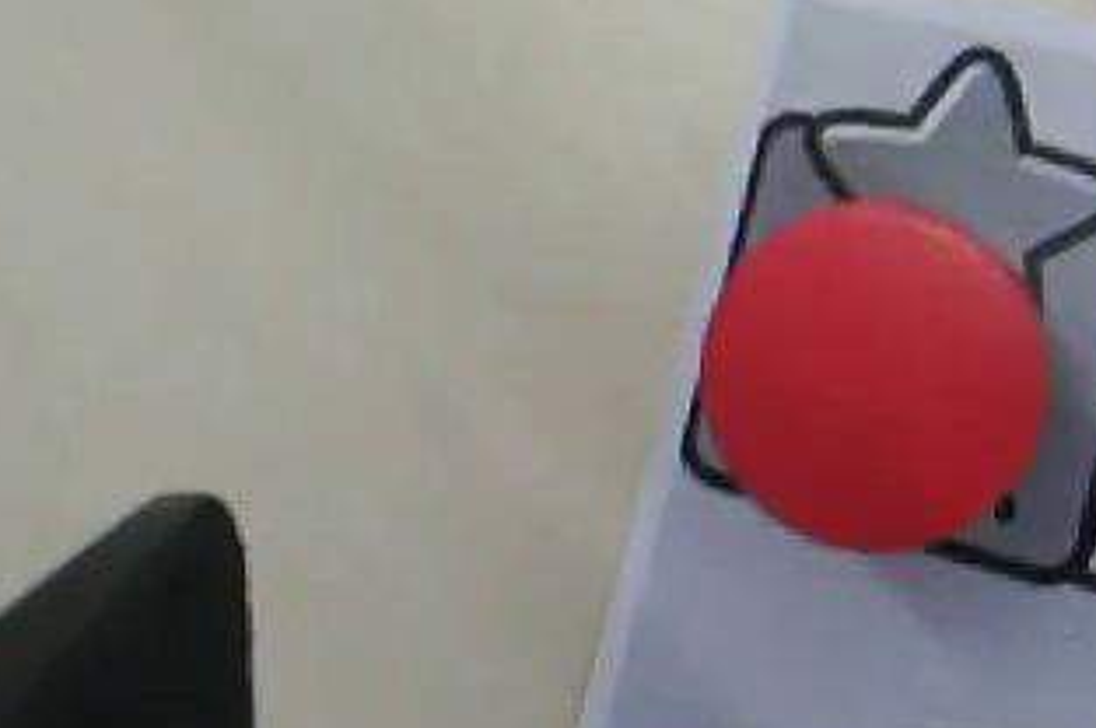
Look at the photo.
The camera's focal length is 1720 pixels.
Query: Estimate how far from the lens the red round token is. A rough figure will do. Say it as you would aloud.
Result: one hundred sixty-six millimetres
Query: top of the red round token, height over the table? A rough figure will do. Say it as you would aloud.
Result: fifty-seven millimetres
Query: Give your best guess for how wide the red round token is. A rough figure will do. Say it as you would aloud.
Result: thirty-three millimetres
